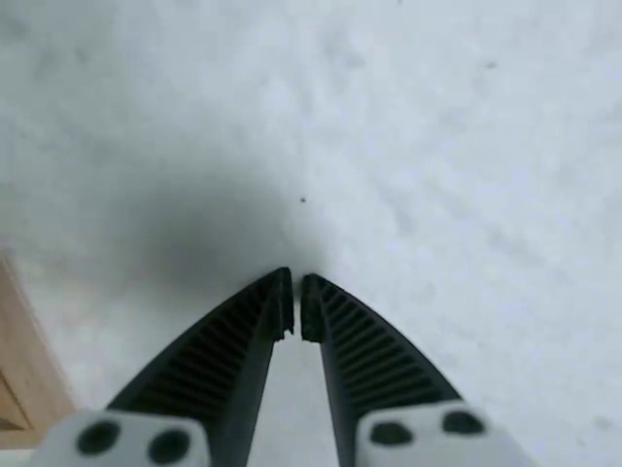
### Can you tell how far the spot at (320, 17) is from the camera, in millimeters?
The camera is 96 millimeters from the spot at (320, 17).

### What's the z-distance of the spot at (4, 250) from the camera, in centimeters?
The spot at (4, 250) sits about 12.0 centimeters away.

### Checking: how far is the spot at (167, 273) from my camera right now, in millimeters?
Depth: 125 millimeters.

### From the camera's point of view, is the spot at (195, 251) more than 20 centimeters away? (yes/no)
no

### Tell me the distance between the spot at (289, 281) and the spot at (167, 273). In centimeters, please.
They're about 3.5 centimeters apart.

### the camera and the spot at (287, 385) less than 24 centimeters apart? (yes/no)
yes

